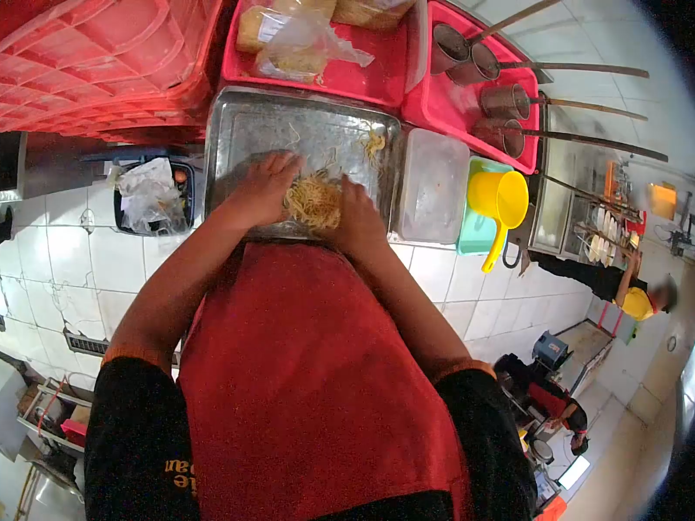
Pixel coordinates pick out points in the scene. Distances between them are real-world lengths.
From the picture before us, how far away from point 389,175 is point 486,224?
372 millimetres

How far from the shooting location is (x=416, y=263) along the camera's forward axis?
1.75 metres

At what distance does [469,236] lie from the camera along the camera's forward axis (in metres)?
0.69

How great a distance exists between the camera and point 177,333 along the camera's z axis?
0.28 m

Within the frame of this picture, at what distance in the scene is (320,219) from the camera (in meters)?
0.52

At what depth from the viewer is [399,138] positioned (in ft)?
1.70

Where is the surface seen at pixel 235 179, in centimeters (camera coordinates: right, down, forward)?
(-21.1, -15.7, 46.7)

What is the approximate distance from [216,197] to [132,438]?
441 millimetres

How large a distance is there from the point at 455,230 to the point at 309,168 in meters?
0.36

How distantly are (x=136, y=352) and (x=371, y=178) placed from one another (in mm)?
524

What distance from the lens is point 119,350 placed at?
0.20 m

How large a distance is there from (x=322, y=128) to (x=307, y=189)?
135 mm

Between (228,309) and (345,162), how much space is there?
0.38 m

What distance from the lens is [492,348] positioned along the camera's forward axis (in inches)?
95.20

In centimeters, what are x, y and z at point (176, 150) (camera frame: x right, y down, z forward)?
(-57.1, -38.1, 71.8)

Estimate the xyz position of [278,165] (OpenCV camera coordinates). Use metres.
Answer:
(-0.117, -0.167, 0.435)

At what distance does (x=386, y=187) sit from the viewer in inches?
21.80

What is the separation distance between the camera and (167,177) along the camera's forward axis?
0.74 m
